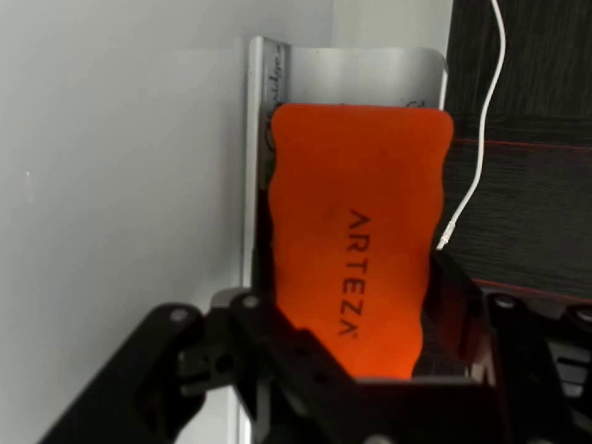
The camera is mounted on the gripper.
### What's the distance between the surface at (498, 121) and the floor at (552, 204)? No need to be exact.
~22 centimetres.

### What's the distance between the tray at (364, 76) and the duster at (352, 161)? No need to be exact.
~5 centimetres.

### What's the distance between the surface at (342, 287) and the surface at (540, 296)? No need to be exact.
~113 centimetres.

